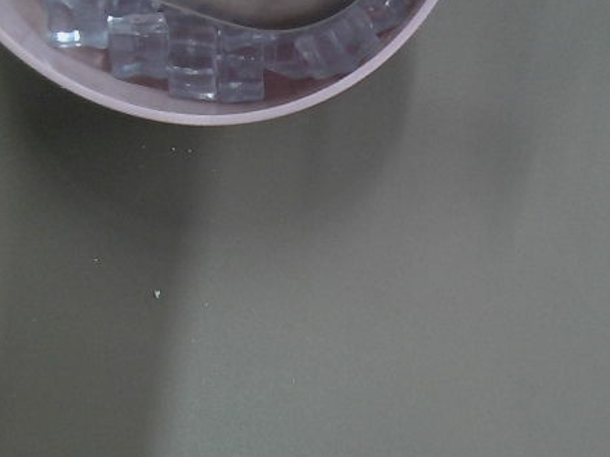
<question>Work out which of the spot at pixel <171, 99> and the spot at pixel <3, 164> is closer to the camera.</question>
<answer>The spot at pixel <171, 99></answer>
<question>Can you see whether the spot at pixel <73, 178> or the spot at pixel <118, 41> is farther from the camera?</question>
<answer>The spot at pixel <73, 178></answer>
<question>distance from the spot at pixel <532, 163> to the spot at pixel <3, 164>?</question>
<answer>268 millimetres</answer>
<question>I want to know how far the spot at pixel <118, 41> is from the spot at pixel <73, 178>.</question>
<answer>86 millimetres</answer>
<question>what depth is the spot at pixel <567, 185> at</question>
<answer>325 millimetres</answer>
